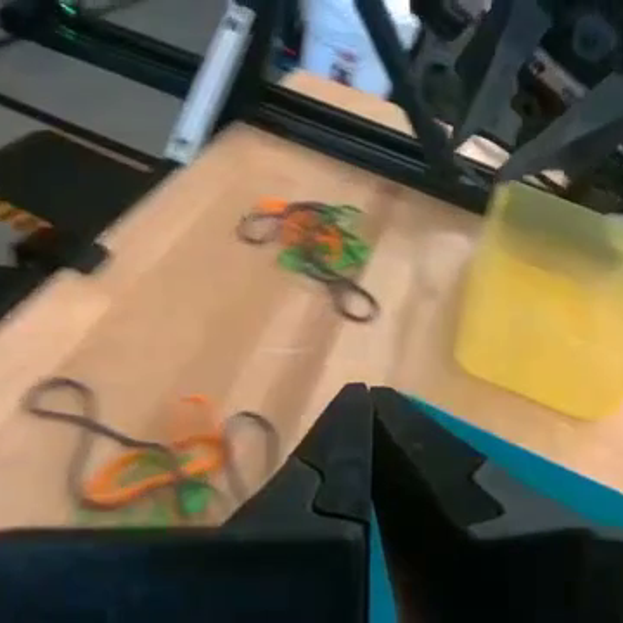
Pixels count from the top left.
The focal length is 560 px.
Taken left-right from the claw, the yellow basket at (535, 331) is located 4.9 inches to the right.
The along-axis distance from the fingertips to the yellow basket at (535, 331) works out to 9.0 inches.
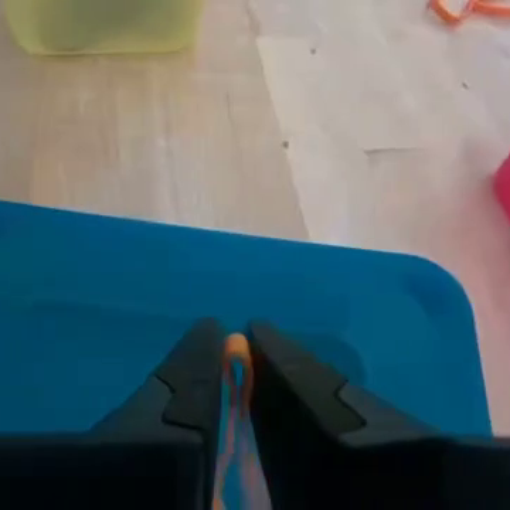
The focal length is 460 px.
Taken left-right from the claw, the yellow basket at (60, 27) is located 3.5 inches to the left.
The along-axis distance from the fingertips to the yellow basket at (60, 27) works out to 7.9 inches.
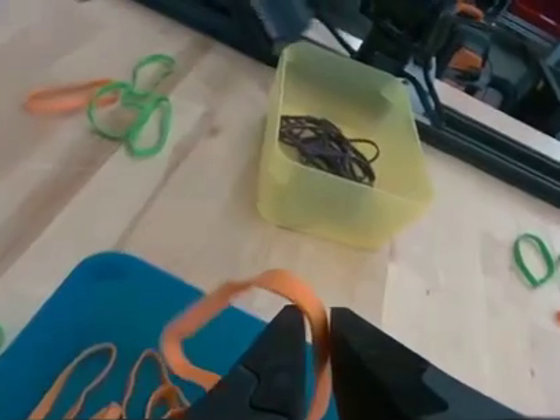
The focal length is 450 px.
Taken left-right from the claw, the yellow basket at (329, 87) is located 1.7 inches to the right.
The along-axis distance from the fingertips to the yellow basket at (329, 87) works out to 15.1 inches.
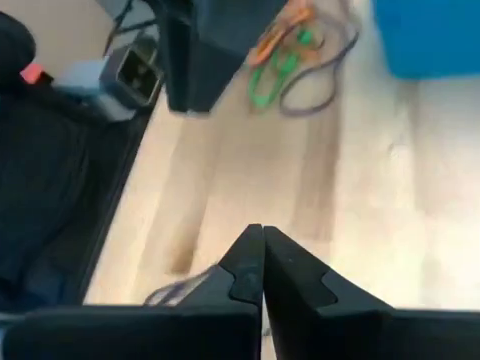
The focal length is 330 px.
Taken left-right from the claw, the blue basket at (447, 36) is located 4.1 inches to the right.
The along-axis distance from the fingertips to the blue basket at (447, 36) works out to 3.8 inches.
